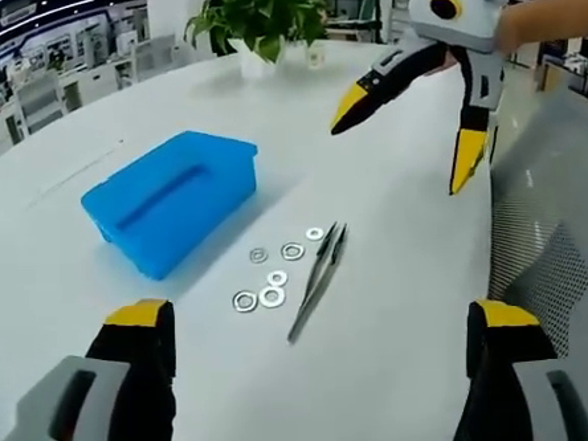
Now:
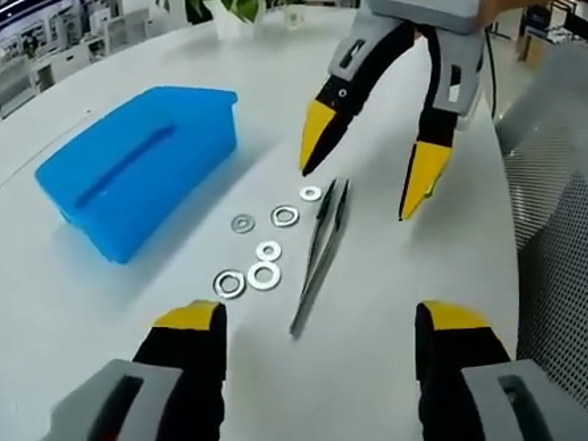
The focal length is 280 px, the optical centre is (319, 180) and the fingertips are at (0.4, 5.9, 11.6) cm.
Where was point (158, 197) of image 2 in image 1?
[190, 230]
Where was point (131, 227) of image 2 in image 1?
[167, 250]
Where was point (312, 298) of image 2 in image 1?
[307, 315]
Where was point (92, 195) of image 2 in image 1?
[132, 220]
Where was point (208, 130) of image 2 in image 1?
[232, 175]
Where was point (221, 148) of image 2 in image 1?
[243, 191]
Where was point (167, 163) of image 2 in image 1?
[199, 204]
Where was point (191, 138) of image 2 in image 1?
[218, 180]
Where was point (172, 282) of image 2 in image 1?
[200, 297]
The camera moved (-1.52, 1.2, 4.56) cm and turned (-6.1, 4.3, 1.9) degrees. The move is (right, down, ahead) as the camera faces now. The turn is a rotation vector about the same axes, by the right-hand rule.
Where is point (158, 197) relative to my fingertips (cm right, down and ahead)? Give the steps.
In image 1: (190, 230)
Lens distortion: too large to triangulate
Depth ~ 17.1 cm
Right of the camera ~ -11.2 cm
Down from the camera ~ 1.2 cm
From the fingertips = (right, down, depth) - fingertips = (-11.2, 1.2, 17.1) - (0.4, 5.9, 11.6) = (-11.6, -4.7, 5.5) cm
Would the fingertips close on that exact spot? no
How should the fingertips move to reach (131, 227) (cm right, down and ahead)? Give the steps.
In image 1: (167, 250)
Lens distortion: too large to triangulate
Depth ~ 15.0 cm
Right of the camera ~ -12.2 cm
Down from the camera ~ 3.1 cm
From the fingertips = (right, down, depth) - fingertips = (-12.2, 3.1, 15.0) - (0.4, 5.9, 11.6) = (-12.6, -2.8, 3.4) cm
Would the fingertips close on that exact spot? no
